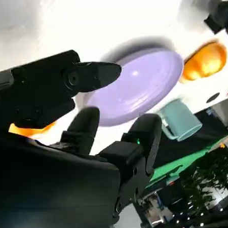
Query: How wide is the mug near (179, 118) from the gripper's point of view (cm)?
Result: approx. 9.2 cm
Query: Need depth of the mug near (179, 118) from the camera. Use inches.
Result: approx. 20.9 in
